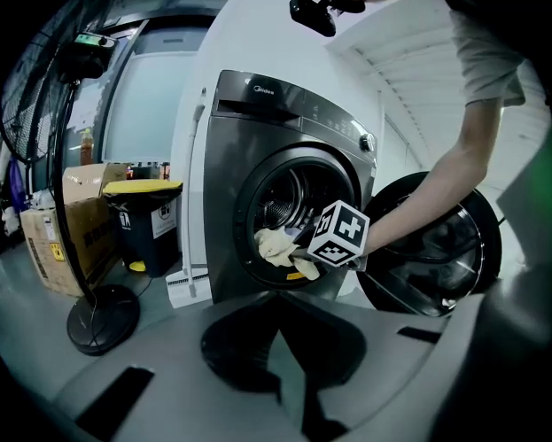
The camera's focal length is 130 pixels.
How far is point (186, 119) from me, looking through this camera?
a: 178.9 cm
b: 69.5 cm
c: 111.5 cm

b

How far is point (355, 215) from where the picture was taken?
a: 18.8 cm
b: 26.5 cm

a

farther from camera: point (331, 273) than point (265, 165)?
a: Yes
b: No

a

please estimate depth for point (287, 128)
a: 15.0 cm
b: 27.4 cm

b

